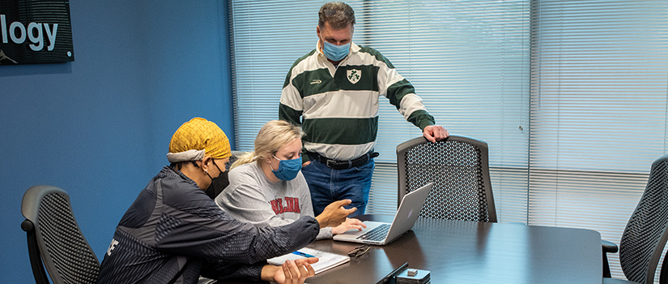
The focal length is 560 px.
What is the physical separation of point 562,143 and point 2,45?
319 centimetres

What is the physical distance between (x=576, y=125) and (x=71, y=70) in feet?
9.84

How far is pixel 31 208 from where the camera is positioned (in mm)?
1576

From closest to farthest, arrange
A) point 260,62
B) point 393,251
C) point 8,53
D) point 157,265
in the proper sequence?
1. point 157,265
2. point 393,251
3. point 8,53
4. point 260,62

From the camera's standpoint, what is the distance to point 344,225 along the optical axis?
7.22ft

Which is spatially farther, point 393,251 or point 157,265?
point 393,251

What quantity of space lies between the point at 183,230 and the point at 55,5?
1.83 m

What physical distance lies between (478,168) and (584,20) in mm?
1409

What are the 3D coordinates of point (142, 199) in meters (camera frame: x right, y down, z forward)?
(-0.58, 0.17, 1.69)

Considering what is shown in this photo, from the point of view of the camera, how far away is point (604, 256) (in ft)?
7.30

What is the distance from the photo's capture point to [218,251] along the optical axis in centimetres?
167

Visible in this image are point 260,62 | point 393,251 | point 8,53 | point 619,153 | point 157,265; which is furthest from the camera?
point 260,62

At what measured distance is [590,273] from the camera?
5.71 feet

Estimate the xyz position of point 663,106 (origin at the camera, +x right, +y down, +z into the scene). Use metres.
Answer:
(1.97, -0.21, 3.32)

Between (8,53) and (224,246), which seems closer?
(224,246)

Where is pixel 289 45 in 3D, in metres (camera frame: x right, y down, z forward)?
(-0.33, -0.71, 4.14)

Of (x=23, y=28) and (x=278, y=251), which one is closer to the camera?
(x=278, y=251)

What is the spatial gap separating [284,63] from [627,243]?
8.79 ft

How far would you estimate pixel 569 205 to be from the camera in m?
3.62

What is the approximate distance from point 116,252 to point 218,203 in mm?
641

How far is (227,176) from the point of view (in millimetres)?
2518

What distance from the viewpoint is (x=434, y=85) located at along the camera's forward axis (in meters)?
3.79

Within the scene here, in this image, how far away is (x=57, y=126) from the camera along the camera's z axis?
2912mm
